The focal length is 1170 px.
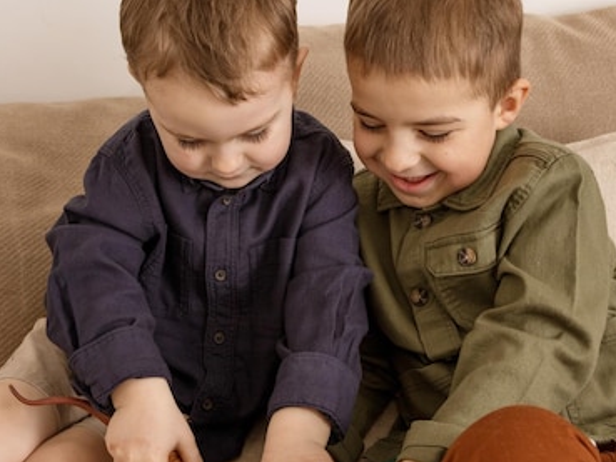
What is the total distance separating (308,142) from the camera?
1.31m

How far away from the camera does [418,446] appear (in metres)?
1.11

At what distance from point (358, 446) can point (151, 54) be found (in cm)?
49

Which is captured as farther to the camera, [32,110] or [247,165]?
[32,110]

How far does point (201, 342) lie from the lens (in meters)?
1.32

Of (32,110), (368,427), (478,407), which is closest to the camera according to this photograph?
(478,407)

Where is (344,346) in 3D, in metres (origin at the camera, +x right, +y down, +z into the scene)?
(0.04, 0.12, 1.23)

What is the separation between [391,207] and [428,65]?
0.74 ft

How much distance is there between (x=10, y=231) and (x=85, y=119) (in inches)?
8.4

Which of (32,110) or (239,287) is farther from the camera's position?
(32,110)

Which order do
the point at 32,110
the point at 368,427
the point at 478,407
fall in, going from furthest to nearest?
the point at 32,110, the point at 368,427, the point at 478,407

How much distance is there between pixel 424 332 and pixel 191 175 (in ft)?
1.00

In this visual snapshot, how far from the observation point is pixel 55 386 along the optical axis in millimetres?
1325

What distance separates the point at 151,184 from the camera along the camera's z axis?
1277 millimetres

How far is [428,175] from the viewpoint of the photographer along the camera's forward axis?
4.05 ft

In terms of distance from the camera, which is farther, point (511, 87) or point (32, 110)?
point (32, 110)

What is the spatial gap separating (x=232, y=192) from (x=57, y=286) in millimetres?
217

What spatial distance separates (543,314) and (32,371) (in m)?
0.57

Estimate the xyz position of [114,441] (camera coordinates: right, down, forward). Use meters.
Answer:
(-0.19, 0.21, 1.16)

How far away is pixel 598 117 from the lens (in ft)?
5.26

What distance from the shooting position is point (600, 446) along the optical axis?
1.22 meters

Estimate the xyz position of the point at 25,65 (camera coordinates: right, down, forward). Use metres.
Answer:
(-0.45, -0.26, 1.87)

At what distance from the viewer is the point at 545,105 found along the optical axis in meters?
1.60
